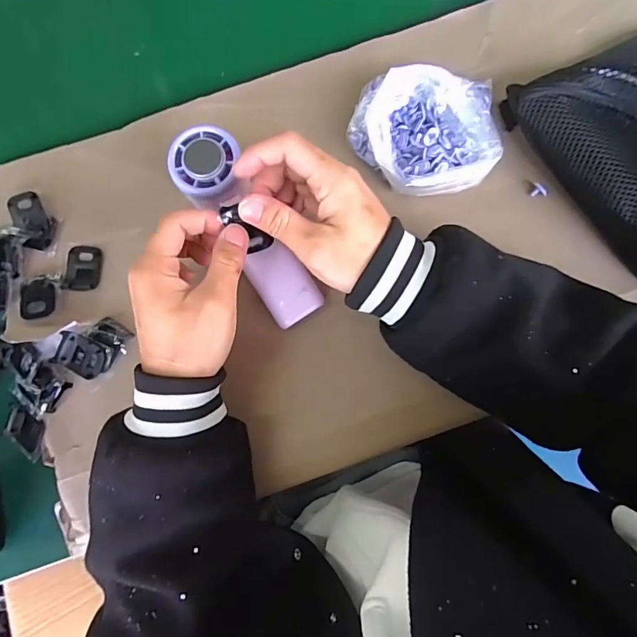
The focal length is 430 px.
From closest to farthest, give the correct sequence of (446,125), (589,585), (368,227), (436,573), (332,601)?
(589,585) → (436,573) → (368,227) → (332,601) → (446,125)

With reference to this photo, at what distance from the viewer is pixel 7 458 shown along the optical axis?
1.181 feet

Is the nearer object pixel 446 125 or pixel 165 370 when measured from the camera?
pixel 165 370

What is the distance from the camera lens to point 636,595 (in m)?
0.173

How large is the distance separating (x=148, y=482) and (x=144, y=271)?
0.424ft

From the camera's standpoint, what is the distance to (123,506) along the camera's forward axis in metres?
0.264

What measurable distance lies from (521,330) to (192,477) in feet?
0.751

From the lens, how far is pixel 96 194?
0.378 meters

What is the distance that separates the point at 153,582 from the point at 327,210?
0.854 ft

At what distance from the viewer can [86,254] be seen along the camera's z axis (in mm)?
372

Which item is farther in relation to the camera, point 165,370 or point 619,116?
point 619,116

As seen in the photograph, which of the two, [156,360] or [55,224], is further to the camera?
[55,224]

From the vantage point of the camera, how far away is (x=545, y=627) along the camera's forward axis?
7.24 inches

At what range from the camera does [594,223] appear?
351mm

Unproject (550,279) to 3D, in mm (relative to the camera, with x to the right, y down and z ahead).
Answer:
(167, -28, 309)

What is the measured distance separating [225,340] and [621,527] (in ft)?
0.806

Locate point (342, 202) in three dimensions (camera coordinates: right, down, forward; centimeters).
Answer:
(1.5, -7.2, 26.5)

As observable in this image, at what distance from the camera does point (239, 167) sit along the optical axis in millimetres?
280

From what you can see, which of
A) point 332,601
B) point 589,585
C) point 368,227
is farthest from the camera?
point 332,601

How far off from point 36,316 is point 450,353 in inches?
12.86

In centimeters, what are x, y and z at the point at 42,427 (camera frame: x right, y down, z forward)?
(-22.3, 8.8, 34.7)

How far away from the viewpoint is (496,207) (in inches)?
14.63

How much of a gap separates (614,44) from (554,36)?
1.93 inches
